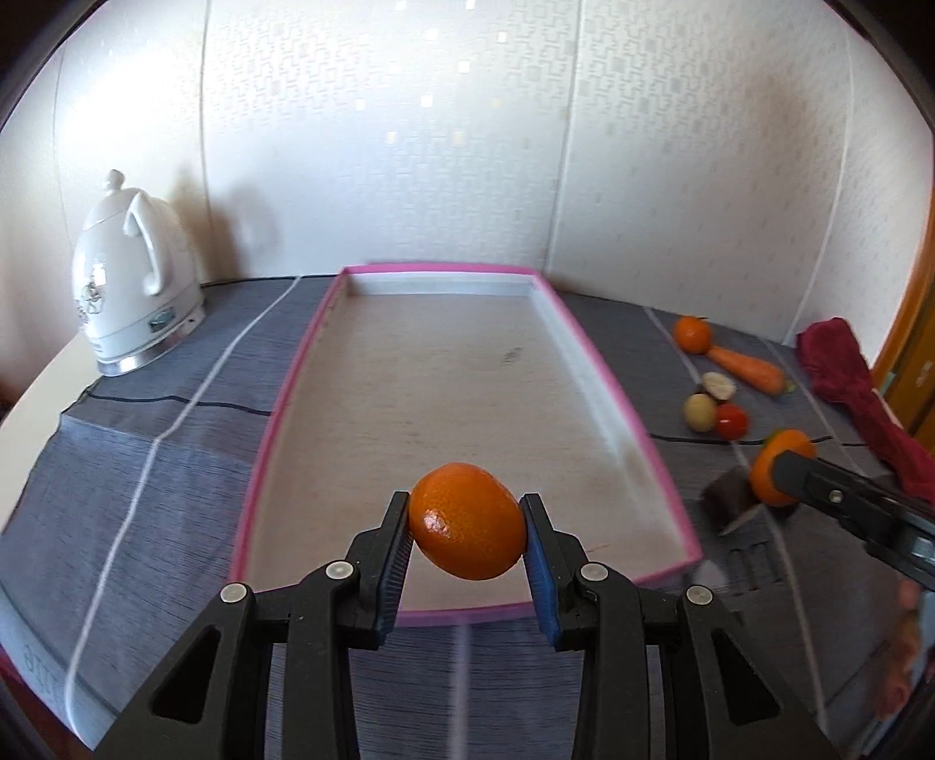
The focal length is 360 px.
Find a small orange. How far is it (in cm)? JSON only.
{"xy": [466, 521], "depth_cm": 9.6}
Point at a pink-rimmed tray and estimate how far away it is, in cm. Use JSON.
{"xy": [420, 368], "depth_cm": 24.6}
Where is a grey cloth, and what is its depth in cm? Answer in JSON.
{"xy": [173, 558], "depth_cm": 12.4}
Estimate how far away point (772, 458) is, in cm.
11.9
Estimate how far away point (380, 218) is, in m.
0.32
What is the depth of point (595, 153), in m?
0.26
